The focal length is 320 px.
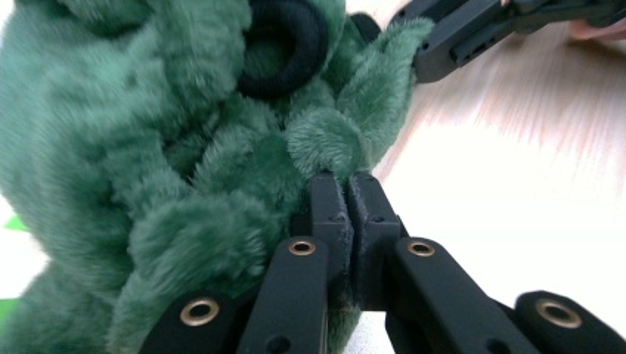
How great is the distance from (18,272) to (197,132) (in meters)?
0.076

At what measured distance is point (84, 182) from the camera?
84 mm

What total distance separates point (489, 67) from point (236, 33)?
145 mm

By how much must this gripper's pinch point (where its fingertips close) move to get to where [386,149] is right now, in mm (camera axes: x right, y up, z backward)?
(18, 18, -8)

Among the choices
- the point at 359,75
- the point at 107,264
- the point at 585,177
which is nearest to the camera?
the point at 107,264

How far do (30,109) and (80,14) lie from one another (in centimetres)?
3.2

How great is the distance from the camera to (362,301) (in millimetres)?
80

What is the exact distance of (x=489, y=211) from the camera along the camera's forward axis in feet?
0.459

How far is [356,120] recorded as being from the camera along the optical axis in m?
0.115

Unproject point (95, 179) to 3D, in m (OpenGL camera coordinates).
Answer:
(-0.058, -0.001, -0.085)

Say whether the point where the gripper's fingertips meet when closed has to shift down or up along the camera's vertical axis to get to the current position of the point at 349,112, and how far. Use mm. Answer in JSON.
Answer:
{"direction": "up", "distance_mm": 32}

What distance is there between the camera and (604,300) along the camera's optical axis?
0.131 metres

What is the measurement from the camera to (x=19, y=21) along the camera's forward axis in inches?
3.72

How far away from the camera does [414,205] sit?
0.136m

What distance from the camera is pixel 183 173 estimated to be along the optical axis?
0.292ft

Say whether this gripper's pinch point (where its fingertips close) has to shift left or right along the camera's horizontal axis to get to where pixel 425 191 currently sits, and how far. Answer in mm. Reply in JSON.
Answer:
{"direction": "right", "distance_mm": 40}

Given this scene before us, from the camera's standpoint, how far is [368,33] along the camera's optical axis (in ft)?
0.448

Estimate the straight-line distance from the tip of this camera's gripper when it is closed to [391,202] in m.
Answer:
0.032

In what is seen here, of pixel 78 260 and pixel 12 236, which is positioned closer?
pixel 78 260

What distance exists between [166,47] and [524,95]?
176 millimetres

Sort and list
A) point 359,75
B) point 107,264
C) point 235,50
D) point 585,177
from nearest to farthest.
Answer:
point 107,264, point 235,50, point 359,75, point 585,177

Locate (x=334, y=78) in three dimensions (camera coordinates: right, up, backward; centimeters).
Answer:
(0.8, 3.9, -12.8)

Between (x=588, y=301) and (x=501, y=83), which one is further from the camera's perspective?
(x=501, y=83)

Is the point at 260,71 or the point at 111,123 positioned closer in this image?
the point at 111,123

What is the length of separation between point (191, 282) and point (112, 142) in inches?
1.76

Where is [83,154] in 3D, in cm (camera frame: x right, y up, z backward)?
(-6.0, 0.6, -8.3)

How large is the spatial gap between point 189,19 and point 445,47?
0.309 ft
